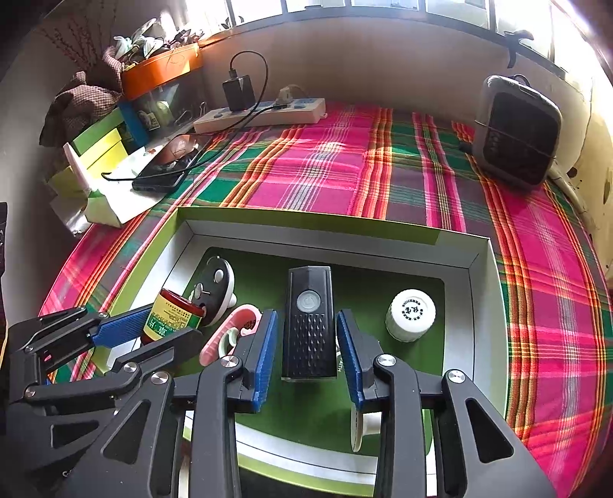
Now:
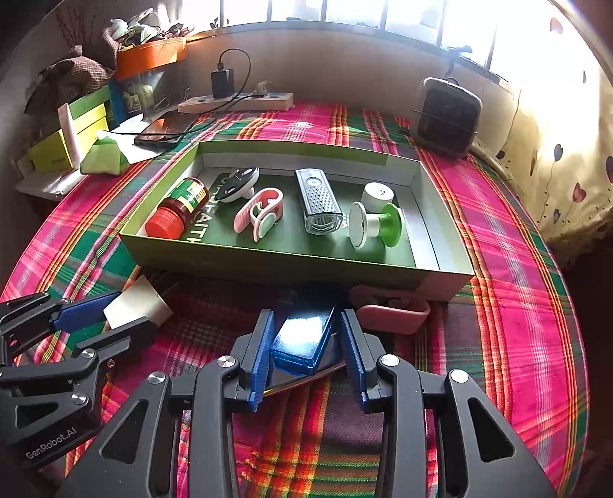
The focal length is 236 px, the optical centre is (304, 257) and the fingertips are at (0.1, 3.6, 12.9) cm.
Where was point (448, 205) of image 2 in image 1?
[514, 292]
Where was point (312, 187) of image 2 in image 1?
[302, 317]
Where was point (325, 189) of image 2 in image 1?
[323, 318]
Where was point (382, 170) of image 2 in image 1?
[431, 248]
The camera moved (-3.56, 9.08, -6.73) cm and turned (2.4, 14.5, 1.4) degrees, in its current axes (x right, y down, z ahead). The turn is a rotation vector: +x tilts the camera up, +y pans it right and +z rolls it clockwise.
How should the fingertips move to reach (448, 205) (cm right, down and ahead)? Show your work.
Match in image 1: (514, 292)
Lens distortion: too large to triangulate
Depth by eye ≈ 22.9 cm
Right of the camera ≈ 16.3 cm
Down from the camera ≈ -6.0 cm
Offset = (right, down, depth) - fingertips = (16.3, -6.0, 22.9) - (0.1, 3.6, 12.9) = (16.2, -9.6, 10.0) cm
Between the fingers? no
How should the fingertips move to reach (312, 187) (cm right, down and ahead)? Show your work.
Match in image 1: (302, 317)
Lens distortion: small
With the camera's turn undone = (302, 317) rotated by (-2.4, -14.5, -1.4) degrees = (242, 331)
Disparity in y = 331 - 187 = 144 px
Pixels from centre = 331 - 257 = 74 px
Depth = (focal length × move down - pixels from centre × move ahead) / disparity = (236 × 9.08 - 74 × (-6.73)) / 144 = (2142.88 - (-498.02)) / 144 = 2640.9 / 144 = 18.3 cm
Right of the camera = (x - centre x) × depth / focal length = (312 - 304) × 18.3 / 236 = 0.6 cm
Down from the camera = (y - centre y) × depth / focal length = (187 - 257) × 18.3 / 236 = -5.4 cm
Offset = (right, down, depth) - fingertips = (0.6, -5.4, 18.3) - (0.1, 3.6, 12.9) = (0.5, -9.0, 5.4) cm
Between the fingers? no
